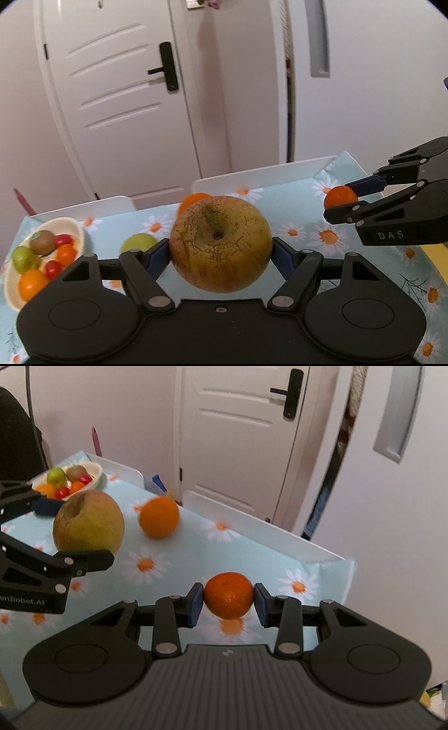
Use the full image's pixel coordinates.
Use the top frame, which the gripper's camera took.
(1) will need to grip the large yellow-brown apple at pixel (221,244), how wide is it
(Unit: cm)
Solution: 6.4 cm.
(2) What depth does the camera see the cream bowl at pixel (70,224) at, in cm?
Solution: 29.2 cm.
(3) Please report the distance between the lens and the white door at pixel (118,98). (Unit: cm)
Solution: 96.3 cm.
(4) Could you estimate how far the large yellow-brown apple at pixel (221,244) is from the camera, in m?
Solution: 0.119 m.
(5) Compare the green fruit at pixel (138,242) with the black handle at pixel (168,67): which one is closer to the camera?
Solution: The green fruit.
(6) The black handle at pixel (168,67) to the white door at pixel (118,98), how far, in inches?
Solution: 12.9 in.
